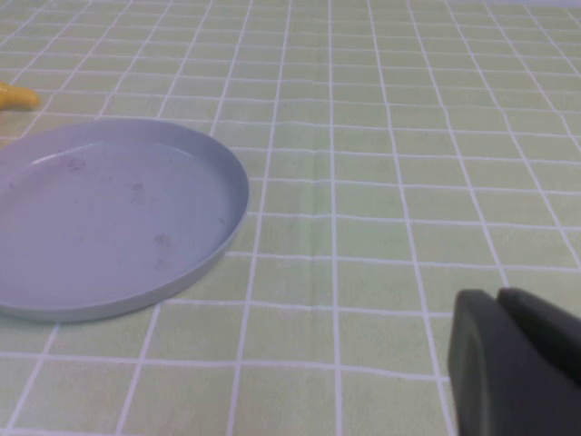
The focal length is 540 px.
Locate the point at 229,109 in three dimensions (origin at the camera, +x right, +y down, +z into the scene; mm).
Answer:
(-48, -103, 488)

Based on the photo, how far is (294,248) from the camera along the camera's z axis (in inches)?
13.60

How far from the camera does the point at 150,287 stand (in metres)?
0.314

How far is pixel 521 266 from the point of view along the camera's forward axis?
345 mm

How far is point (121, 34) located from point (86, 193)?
30.6cm

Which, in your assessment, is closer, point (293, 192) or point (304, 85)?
point (293, 192)

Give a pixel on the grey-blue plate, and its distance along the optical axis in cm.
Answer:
[101, 228], 35.3 cm

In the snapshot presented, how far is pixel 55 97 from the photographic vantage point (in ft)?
1.642

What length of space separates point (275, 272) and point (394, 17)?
46.6 centimetres

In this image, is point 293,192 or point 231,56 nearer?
point 293,192

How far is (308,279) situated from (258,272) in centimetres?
3.0

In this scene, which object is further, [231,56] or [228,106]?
[231,56]

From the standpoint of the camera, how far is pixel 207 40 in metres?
0.608

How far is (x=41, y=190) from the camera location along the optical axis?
0.380m

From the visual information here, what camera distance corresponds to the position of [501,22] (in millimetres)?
681

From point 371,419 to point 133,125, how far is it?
0.290 m

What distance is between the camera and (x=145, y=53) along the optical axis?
0.580m

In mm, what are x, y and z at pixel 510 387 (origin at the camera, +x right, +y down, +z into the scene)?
(32, 23, 77)
